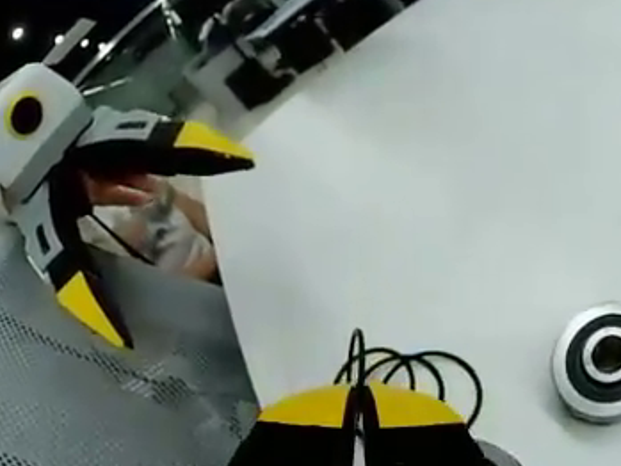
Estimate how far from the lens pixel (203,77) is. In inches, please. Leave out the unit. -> 146.2
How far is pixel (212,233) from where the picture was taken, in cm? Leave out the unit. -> 38.5
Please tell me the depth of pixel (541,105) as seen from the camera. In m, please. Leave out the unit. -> 0.203
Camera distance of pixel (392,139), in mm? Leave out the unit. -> 289
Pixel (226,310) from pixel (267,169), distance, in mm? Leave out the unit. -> 172
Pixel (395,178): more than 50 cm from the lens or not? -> No.
